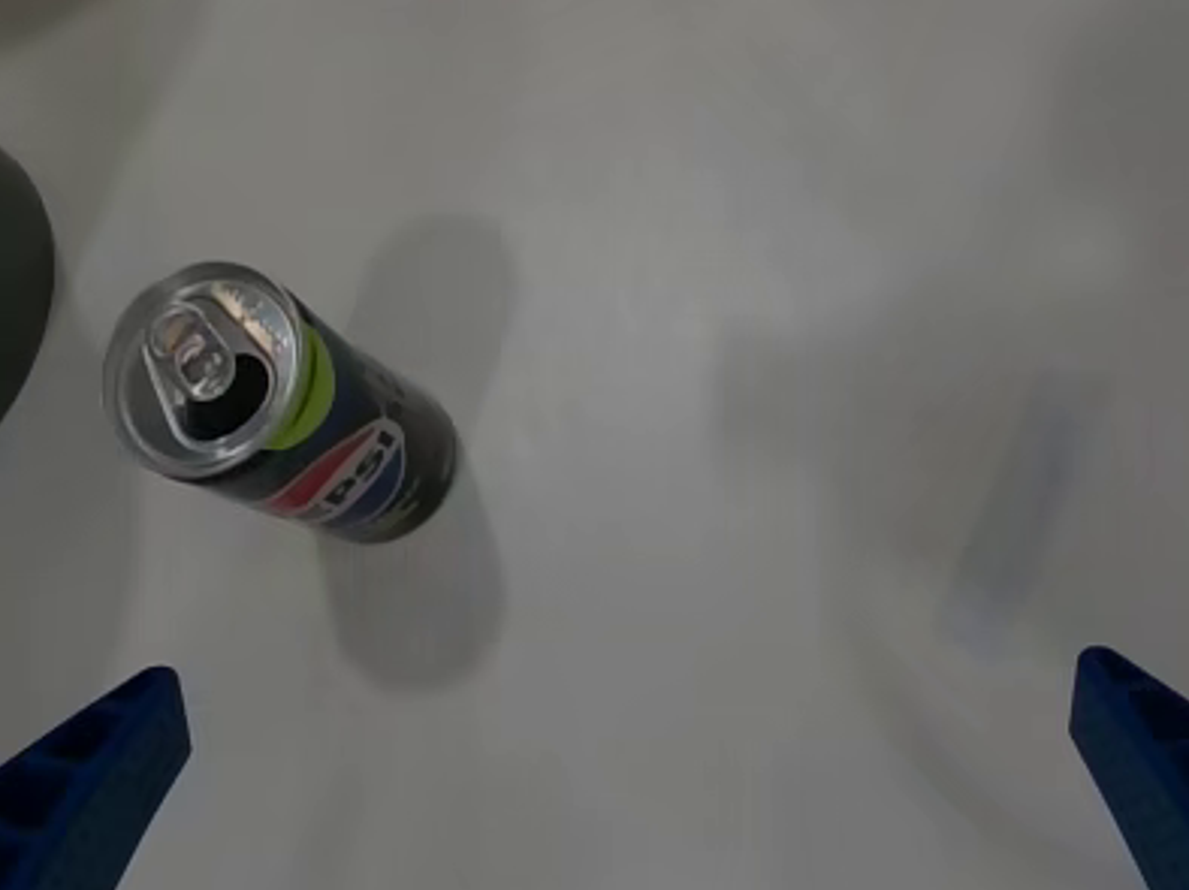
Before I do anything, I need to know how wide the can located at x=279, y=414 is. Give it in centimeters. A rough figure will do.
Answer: 5
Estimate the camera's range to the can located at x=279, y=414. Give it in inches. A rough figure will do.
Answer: 11
